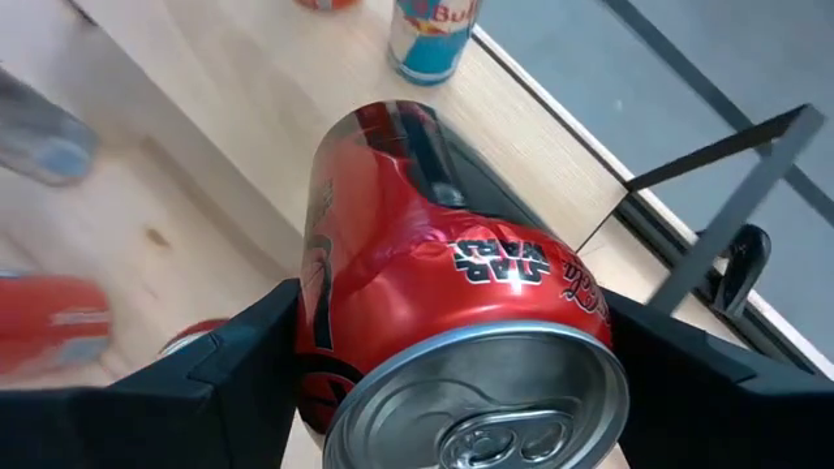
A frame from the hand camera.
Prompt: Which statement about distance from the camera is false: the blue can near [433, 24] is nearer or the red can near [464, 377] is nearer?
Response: the blue can is nearer

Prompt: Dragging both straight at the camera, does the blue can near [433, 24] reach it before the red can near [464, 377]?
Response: no

